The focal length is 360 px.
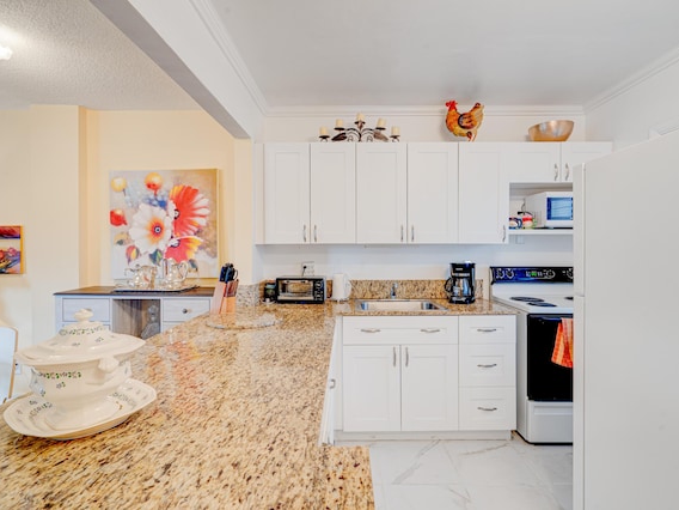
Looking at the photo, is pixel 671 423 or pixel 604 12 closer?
pixel 671 423

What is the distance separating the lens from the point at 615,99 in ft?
8.62

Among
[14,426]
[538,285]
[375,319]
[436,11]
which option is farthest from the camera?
[538,285]

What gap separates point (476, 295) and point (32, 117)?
386 centimetres

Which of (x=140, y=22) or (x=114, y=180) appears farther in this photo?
(x=114, y=180)

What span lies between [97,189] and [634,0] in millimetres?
3748

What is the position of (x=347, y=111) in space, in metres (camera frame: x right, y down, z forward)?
(0.07, -1.17, 2.93)

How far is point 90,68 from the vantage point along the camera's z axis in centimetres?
228

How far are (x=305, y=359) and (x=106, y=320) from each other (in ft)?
6.70

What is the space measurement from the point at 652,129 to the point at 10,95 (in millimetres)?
4585

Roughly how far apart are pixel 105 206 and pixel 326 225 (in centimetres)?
193

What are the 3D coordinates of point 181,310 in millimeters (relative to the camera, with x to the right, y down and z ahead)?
(-1150, 404, 2608)

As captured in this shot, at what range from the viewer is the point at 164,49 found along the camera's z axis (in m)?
1.41

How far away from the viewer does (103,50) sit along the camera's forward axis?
2.07m

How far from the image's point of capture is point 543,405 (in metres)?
2.34

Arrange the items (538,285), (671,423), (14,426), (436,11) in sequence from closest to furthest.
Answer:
1. (14,426)
2. (671,423)
3. (436,11)
4. (538,285)

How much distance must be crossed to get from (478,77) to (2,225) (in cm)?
392

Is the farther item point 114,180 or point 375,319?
point 114,180

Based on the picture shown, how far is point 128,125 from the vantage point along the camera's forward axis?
3025mm

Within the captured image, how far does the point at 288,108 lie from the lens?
2928 mm

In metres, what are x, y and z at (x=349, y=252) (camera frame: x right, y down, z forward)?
(0.09, -0.03, 3.01)

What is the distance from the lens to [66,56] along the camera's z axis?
84.3 inches

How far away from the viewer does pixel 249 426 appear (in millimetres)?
805
